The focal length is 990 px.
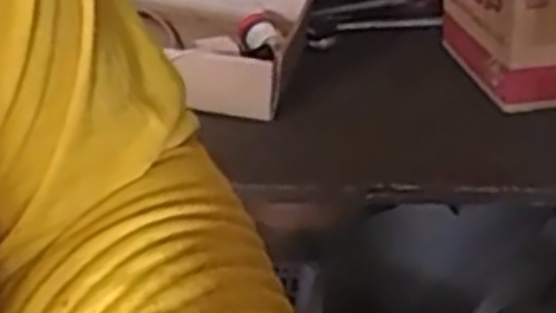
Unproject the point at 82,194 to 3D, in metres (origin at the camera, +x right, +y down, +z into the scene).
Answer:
(-0.057, 0.011, 0.292)

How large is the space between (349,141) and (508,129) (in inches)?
8.01

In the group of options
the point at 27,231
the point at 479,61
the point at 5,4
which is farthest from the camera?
the point at 479,61

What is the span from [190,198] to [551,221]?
3.361 feet

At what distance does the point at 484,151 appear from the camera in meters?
1.021

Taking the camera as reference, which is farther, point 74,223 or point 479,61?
point 479,61

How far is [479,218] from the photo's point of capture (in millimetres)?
1406

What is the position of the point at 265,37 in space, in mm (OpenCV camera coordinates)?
(-14, -133, 1100)

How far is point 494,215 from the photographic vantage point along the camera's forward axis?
1.384 meters

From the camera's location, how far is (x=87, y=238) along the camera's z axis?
0.946ft

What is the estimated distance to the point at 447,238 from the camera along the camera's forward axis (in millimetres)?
1454

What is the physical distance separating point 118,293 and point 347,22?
3.336ft

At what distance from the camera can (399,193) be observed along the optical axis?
34.75 inches

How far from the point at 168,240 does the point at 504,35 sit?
0.773 metres

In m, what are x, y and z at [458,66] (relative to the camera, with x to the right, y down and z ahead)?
(0.202, -0.101, 1.100)

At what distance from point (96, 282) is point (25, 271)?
0.029m

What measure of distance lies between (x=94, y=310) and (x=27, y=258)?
3.7 cm

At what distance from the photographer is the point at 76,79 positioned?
0.274 m

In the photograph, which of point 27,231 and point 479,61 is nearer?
point 27,231

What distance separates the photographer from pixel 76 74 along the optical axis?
0.274 m

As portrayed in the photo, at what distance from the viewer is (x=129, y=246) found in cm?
27.9

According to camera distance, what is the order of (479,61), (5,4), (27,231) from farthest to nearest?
1. (479,61)
2. (27,231)
3. (5,4)
